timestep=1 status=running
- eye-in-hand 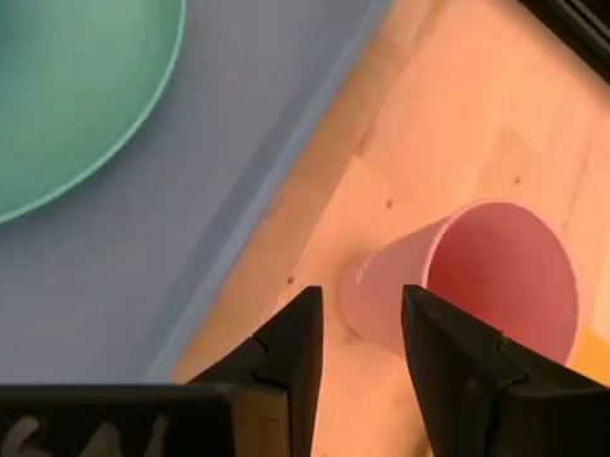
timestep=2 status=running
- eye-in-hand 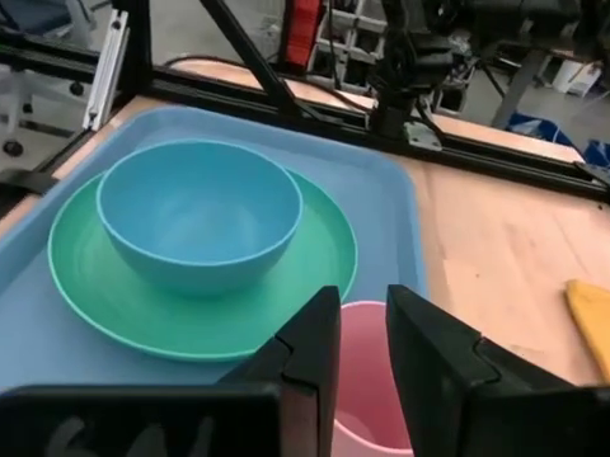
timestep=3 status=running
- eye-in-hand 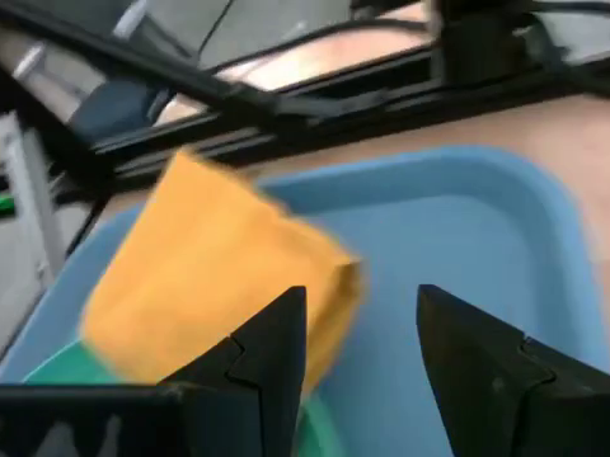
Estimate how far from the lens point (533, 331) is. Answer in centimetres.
16.5

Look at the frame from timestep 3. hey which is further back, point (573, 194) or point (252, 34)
point (252, 34)

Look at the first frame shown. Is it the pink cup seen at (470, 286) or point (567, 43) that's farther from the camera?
point (567, 43)

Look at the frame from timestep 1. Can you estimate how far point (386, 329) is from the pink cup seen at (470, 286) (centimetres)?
5.5

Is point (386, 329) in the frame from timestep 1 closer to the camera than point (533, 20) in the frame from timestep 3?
yep

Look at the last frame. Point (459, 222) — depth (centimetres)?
21.2

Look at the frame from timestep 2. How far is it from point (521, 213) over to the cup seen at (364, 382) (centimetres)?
39.6

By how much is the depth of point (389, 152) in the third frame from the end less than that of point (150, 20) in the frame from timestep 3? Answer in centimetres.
129.3

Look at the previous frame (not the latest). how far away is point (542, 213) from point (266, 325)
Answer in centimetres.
43.4

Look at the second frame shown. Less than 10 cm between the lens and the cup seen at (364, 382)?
nope

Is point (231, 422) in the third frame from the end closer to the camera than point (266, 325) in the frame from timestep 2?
yep

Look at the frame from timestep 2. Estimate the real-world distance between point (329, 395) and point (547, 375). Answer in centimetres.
3.5

